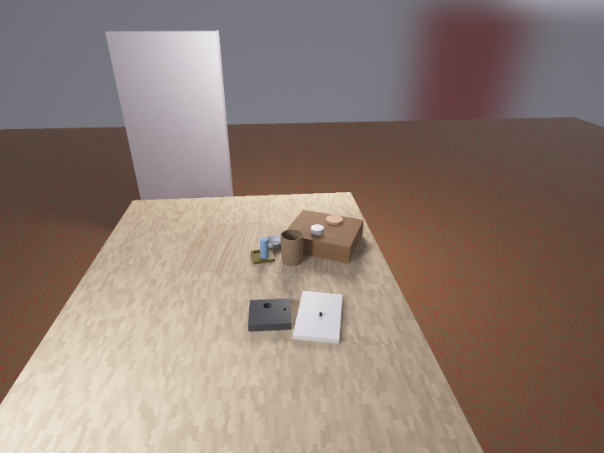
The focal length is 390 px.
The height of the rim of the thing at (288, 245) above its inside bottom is 3.1 in.
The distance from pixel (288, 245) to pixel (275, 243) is 5.4 in.
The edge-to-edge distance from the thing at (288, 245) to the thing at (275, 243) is 1.6 in.
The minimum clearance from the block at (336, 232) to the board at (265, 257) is 1.3 in.
